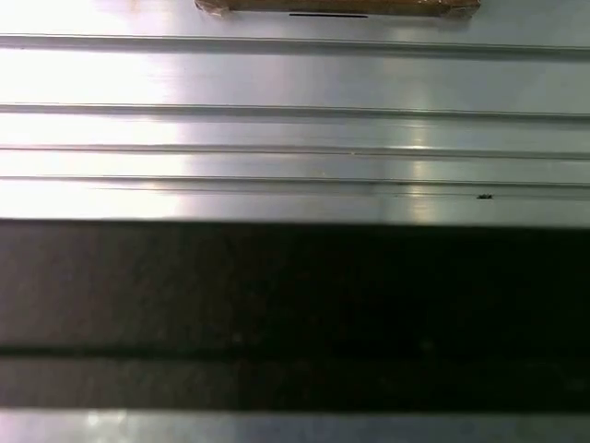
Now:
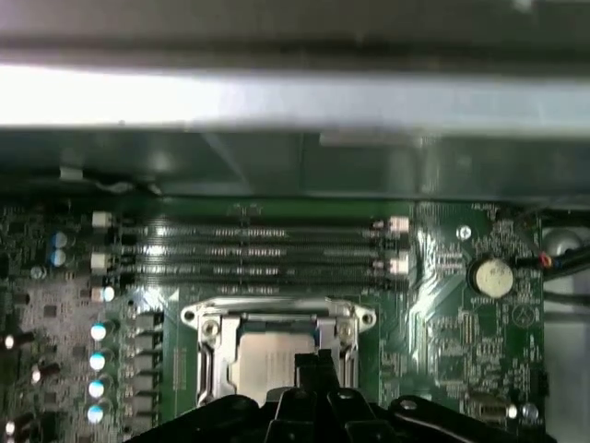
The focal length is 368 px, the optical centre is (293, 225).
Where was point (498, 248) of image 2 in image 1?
hidden
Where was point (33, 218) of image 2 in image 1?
out of view
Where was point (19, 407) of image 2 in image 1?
out of view
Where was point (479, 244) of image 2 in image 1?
hidden
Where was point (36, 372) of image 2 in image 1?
out of view
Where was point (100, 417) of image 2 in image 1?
out of view
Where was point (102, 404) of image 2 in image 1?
out of view
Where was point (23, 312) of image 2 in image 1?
out of view
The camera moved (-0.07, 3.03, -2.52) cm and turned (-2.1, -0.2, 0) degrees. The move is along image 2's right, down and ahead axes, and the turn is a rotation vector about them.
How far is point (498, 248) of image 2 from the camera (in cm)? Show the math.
Same point in image 1: hidden, so can't triangulate
Estimated depth ≈ 19.7 cm
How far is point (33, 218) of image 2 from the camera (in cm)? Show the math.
Same point in image 1: out of view, so can't triangulate
Estimated depth ≈ 19.5 cm
